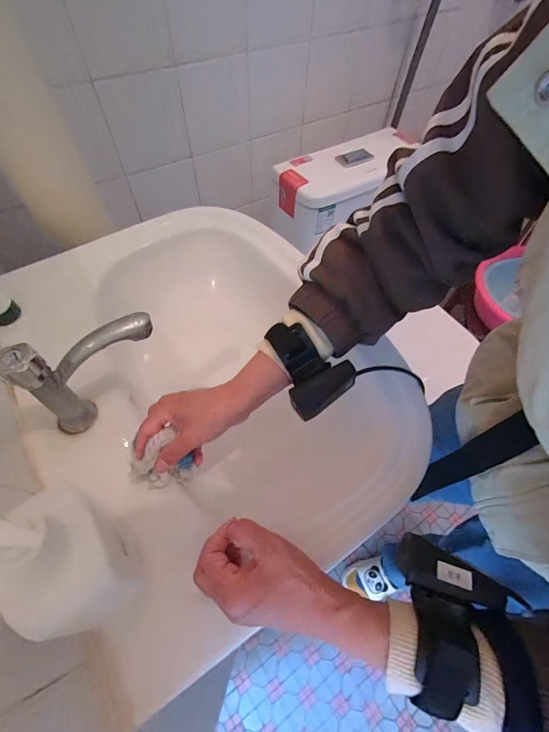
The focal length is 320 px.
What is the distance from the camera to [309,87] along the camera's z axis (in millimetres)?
784

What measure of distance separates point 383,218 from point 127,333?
10.16 inches

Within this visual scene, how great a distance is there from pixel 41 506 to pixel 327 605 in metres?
0.209

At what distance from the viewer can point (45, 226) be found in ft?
2.111

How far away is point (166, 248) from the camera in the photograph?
0.528 meters

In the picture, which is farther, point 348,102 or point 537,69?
point 348,102

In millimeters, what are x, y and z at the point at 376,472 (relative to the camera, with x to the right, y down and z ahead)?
(113, 118, 348)

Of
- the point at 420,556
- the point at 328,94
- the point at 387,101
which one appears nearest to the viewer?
the point at 420,556

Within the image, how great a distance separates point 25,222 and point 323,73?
74.3 cm

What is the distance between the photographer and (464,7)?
84.6 cm

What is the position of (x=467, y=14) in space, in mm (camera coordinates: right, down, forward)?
(509, -924, 870)

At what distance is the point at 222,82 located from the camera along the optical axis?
69.7 cm

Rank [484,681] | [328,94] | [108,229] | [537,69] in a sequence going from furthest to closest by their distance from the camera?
[328,94]
[108,229]
[484,681]
[537,69]

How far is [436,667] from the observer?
0.636 ft

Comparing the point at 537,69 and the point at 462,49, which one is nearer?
the point at 537,69

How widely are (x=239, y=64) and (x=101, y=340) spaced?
0.688m

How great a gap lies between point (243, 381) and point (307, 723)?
3.291 feet

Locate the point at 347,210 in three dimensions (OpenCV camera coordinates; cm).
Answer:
(16.8, -35.7, 74.5)

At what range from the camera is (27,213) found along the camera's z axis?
1.991 ft

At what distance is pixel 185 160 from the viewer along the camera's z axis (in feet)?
2.267

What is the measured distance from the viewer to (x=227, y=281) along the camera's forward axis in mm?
530

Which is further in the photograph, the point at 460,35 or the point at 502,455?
the point at 460,35

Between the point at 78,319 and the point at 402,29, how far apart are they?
101.7 cm
